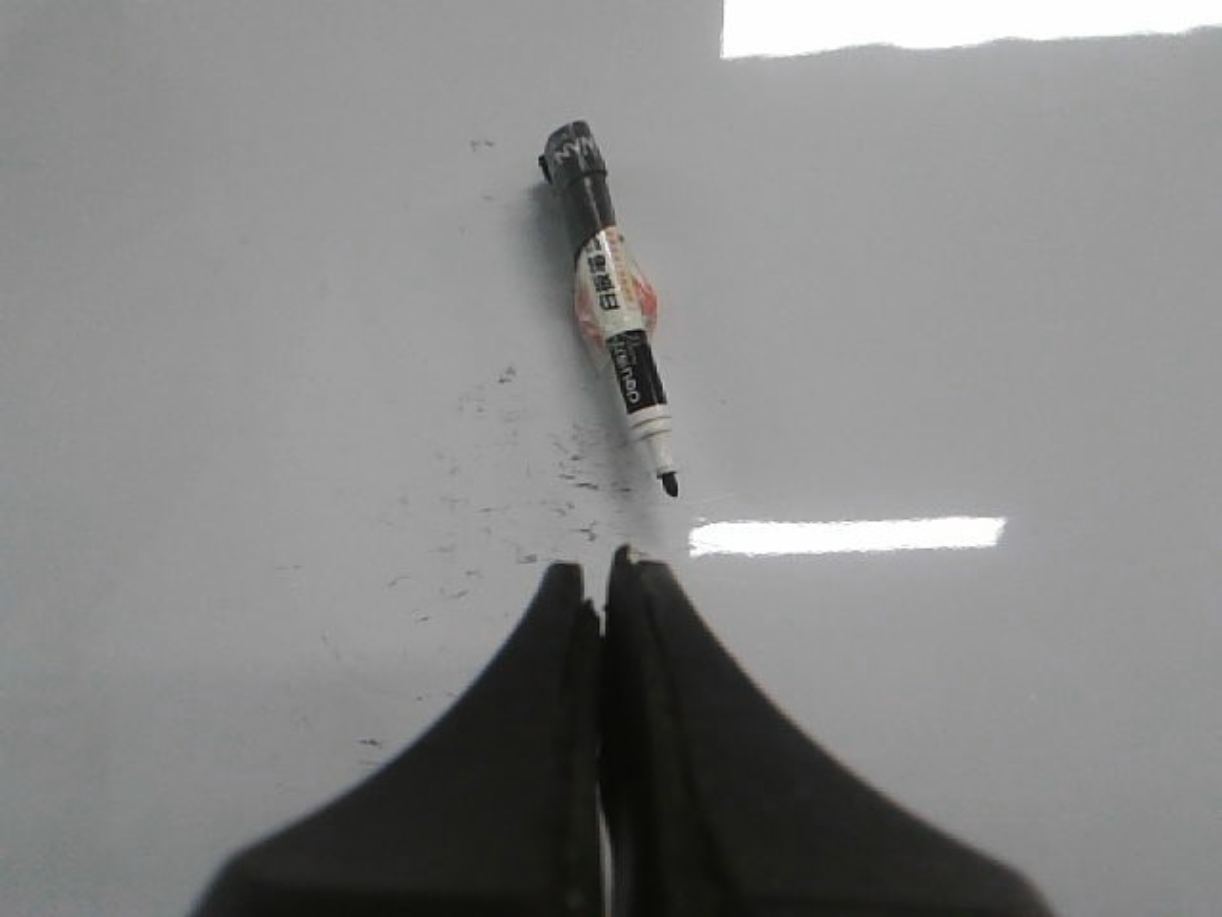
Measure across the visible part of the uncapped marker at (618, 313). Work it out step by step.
True size ≈ 11.9 cm
Edge pixels: (550, 134), (667, 441)
Size in the image = √((667 − 550)² + (441 − 134)²) = 329 px
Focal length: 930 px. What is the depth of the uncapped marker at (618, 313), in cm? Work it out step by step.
Distance from the camera = focal length × true size ÷ size in the image = 930 × 11.9 ÷ 329 = 33.6 cm
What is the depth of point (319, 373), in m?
0.347
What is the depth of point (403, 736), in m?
0.320
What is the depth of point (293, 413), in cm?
34.5
